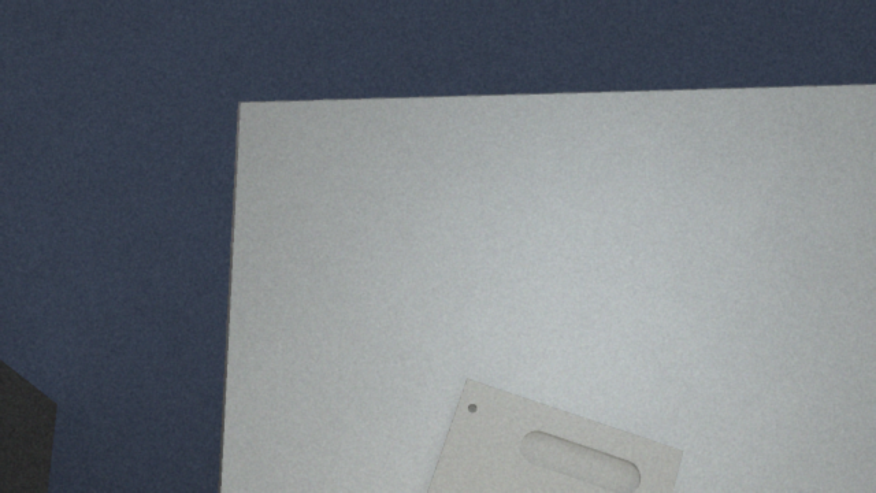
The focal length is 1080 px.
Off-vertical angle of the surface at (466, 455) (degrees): 90
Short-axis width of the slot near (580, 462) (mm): 18
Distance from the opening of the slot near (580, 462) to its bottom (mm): 5
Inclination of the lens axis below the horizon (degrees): 67
